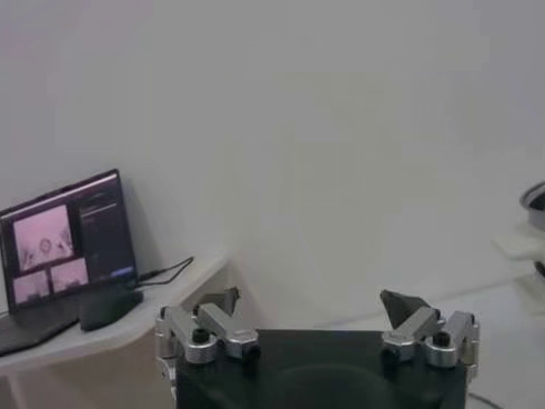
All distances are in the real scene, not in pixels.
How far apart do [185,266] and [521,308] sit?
0.634m

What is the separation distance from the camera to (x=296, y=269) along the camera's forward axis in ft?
2.537

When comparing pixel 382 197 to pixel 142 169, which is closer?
pixel 382 197

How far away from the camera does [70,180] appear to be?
0.906 meters

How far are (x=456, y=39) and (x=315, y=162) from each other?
1.117 feet

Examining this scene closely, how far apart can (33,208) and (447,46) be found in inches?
38.58

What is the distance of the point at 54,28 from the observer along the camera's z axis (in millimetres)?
862

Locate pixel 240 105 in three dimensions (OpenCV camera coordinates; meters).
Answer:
(-0.066, -0.206, 0.765)

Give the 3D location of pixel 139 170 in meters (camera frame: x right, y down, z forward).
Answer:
(-0.301, -0.077, 0.850)

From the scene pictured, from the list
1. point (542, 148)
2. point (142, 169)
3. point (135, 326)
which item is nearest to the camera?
point (135, 326)

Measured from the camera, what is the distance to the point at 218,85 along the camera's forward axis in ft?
2.536

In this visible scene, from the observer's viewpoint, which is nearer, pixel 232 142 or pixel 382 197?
pixel 382 197

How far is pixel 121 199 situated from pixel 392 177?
1.921ft

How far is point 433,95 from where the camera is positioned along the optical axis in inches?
25.94

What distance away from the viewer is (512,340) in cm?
50.1

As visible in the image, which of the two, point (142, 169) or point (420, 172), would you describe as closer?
point (420, 172)

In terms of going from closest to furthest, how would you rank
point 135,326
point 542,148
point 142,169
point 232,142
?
1. point 135,326
2. point 542,148
3. point 232,142
4. point 142,169

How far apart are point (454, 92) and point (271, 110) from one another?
0.351m

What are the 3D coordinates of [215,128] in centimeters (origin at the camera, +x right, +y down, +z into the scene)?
(-11.9, -16.1, 78.6)

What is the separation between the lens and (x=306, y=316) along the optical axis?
778mm

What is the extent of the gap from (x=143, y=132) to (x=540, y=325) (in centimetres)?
82.8

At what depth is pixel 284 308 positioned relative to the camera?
0.790m

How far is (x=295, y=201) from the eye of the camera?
0.757m
